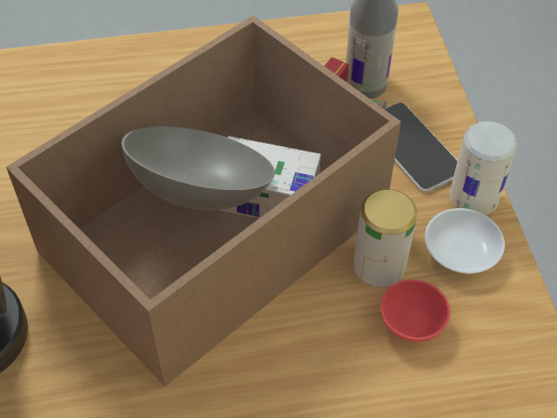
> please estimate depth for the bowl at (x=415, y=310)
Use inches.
42.9
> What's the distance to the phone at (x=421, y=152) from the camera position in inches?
48.8
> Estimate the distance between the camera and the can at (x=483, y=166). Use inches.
43.2
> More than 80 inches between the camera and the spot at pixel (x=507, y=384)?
no
